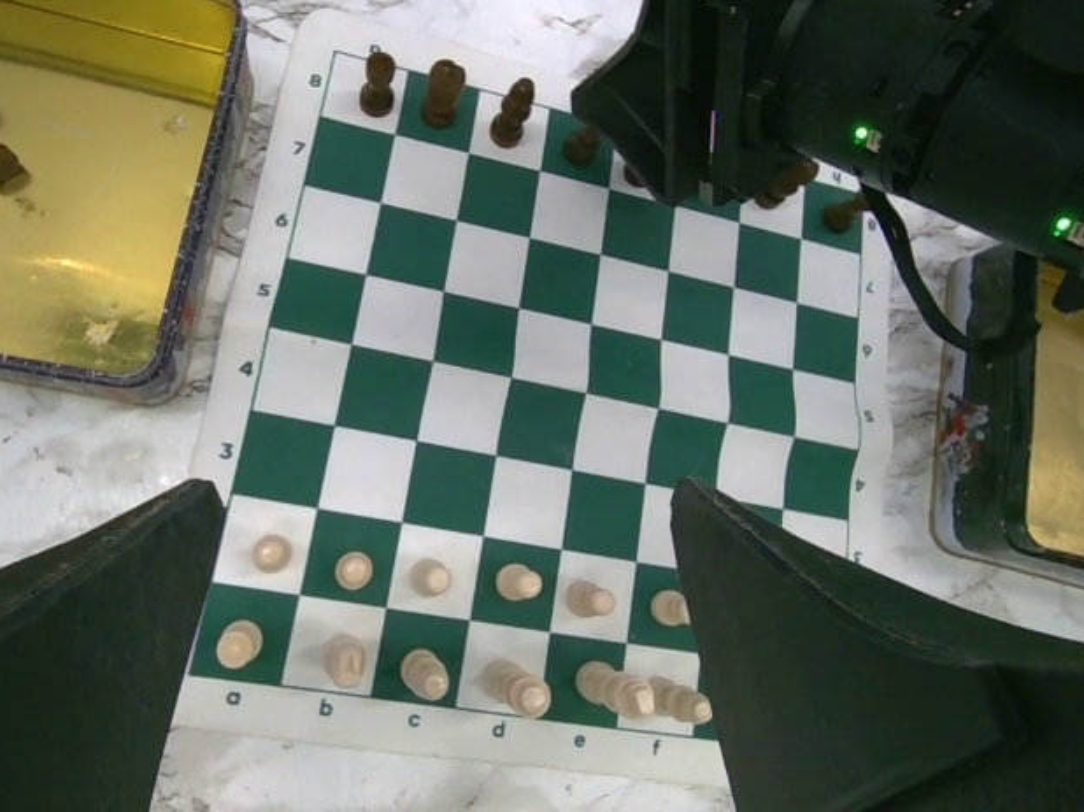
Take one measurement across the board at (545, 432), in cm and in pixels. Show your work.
Real size: about 33.2 cm
Edges: (217, 359), (880, 507)
Size in pixels = sqrt((880 - 217)^2 + (507 - 359)^2) = 679 px
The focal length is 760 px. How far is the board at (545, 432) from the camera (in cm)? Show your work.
Distance from the camera = focal length * real size / size in pixels = 760 * 33.2 / 679 = 37.2 cm
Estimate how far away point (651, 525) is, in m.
0.359
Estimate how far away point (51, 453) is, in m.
0.311
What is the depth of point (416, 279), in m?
0.358
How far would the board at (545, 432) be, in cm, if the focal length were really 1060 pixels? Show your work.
Distance from the camera = focal length * real size / size in pixels = 1060 * 33.2 / 679 = 51.8 cm
